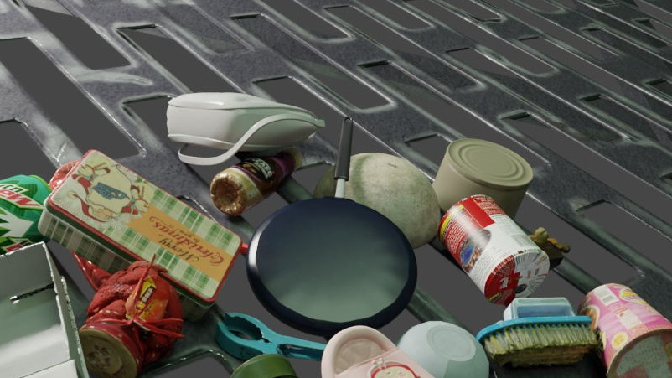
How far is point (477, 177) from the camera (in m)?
1.06
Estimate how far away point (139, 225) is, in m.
0.81
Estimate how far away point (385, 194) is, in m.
0.99
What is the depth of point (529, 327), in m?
0.84
